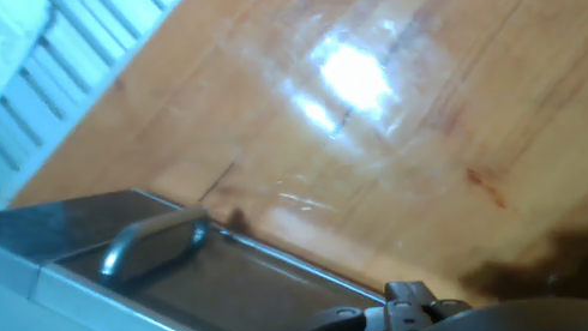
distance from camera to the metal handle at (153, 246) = 42.9 cm.
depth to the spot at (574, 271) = 52.7 cm.
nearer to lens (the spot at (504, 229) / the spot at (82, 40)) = The spot at (504, 229).
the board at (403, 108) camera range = 55.7 cm.
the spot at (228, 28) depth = 59.6 cm.
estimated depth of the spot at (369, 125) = 56.7 cm.
